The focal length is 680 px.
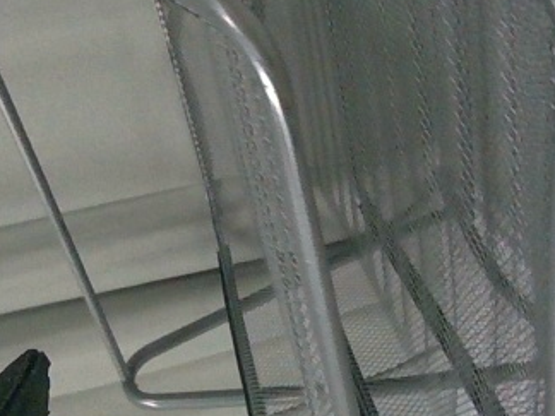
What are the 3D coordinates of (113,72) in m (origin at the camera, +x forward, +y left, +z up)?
(0.450, 0.109, 0.090)

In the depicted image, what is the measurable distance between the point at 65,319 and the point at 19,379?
1.513 feet

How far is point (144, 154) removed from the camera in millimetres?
484

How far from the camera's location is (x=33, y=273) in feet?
1.643

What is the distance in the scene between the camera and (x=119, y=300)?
20.82 inches

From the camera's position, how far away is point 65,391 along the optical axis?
21.69 inches

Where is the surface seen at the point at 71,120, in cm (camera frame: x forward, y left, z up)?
(45.6, 14.0, 5.9)

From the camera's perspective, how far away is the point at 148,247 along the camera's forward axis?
51.5cm

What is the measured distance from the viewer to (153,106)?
46.8cm

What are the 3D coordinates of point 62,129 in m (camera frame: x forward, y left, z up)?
(0.458, 0.147, 0.054)

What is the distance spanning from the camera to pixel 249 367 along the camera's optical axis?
380 millimetres

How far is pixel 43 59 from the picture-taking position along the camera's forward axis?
43.3cm

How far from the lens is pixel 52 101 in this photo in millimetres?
447
